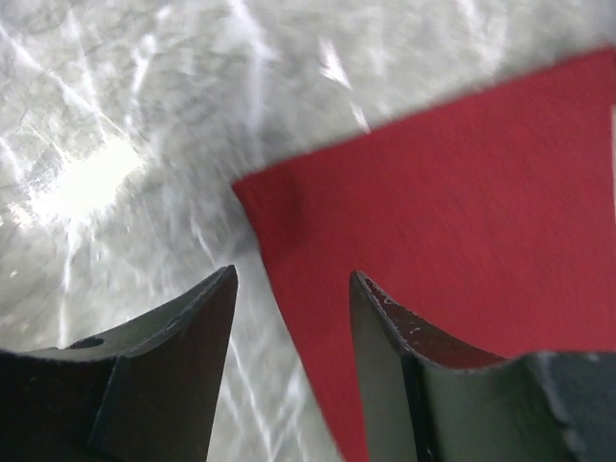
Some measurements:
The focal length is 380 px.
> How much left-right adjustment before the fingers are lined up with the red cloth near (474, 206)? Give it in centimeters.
right: 11.3
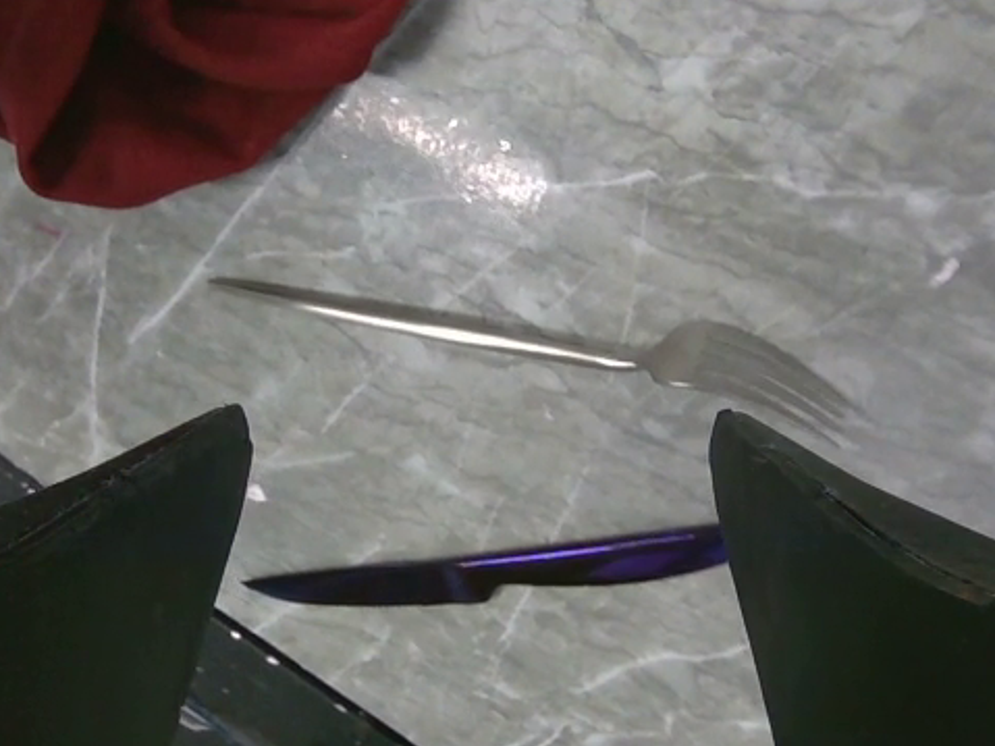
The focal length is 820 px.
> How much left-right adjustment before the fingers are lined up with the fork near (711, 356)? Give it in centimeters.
right: 6.8
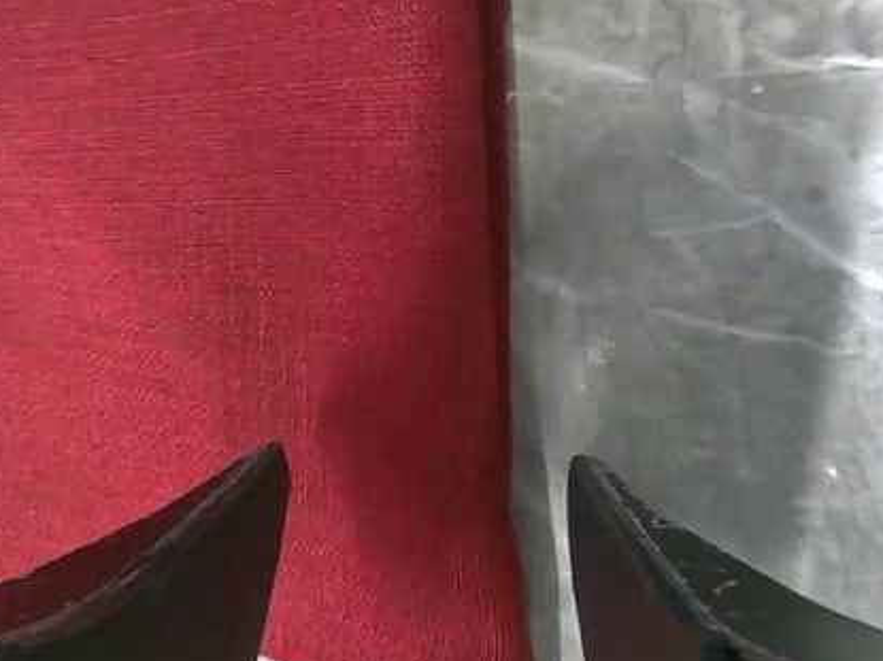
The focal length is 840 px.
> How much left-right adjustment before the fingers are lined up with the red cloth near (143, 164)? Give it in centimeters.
left: 5.8
